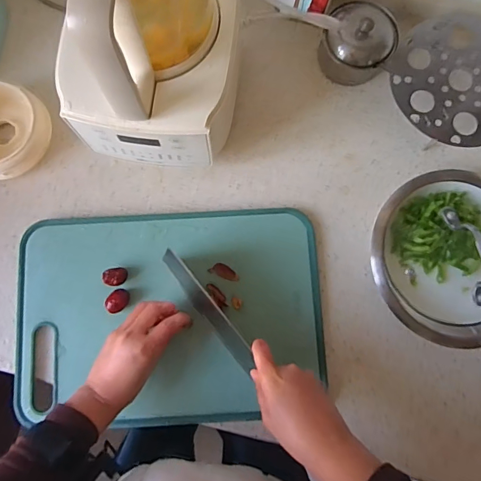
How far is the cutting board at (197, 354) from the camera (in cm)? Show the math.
Edges: (17, 316), (322, 316)
True size ≈ 36.3 cm
Apparent size = 322 - 17 = 305 px
Focal length ≈ 420 px
Depth = focal length * true size / apparent size = 420 * 36.3 / 305 = 50.0 cm
